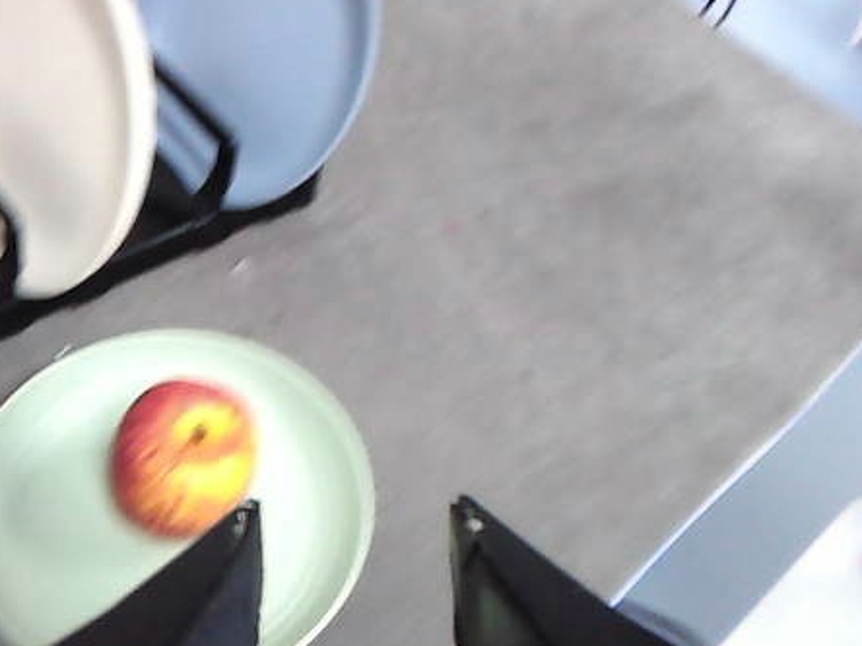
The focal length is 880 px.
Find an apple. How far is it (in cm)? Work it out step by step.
Location: (183, 454)
Edge pixels: (111, 459), (259, 459)
Size in pixels = 259 - 111 = 148 px
True size: about 7.0 cm
Distance from the camera = focal length * true size / size in pixels = 880 * 7.0 / 148 = 41.6 cm
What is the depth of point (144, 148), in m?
0.431
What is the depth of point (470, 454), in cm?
52.6
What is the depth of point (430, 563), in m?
0.477
